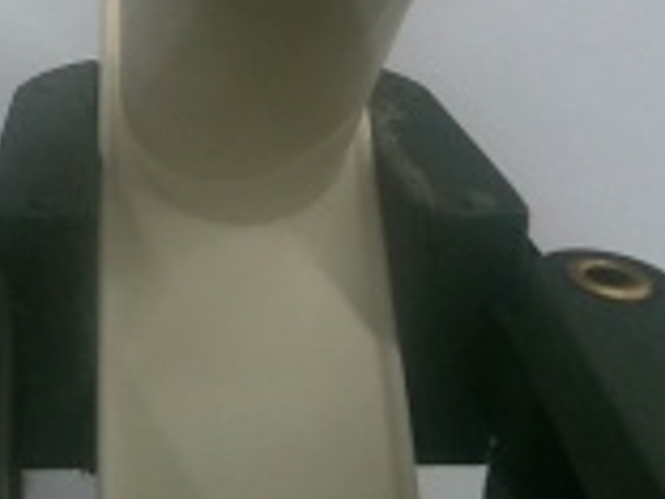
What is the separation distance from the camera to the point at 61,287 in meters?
0.08

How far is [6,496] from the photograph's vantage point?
0.06 meters

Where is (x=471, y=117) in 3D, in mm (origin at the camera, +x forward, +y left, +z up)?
(249, -35, 35)

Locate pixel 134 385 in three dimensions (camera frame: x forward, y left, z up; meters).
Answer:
(0.080, 0.017, -0.012)

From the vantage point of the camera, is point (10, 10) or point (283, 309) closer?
point (283, 309)

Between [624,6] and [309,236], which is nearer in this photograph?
[309,236]

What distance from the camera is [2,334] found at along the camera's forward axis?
0.219ft

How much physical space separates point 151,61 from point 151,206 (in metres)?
0.02

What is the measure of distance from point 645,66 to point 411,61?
0.07 metres

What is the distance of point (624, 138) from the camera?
264 millimetres

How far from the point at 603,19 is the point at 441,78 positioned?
0.211 ft

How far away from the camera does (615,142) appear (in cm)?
26.1

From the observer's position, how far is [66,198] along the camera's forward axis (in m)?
0.08

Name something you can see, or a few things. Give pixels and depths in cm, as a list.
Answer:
- brush handle (236, 343): 8.3 cm

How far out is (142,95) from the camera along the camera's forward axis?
8.4cm

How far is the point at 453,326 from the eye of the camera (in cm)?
8.7

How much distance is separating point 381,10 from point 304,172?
0.79 inches

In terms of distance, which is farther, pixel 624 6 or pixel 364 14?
pixel 624 6
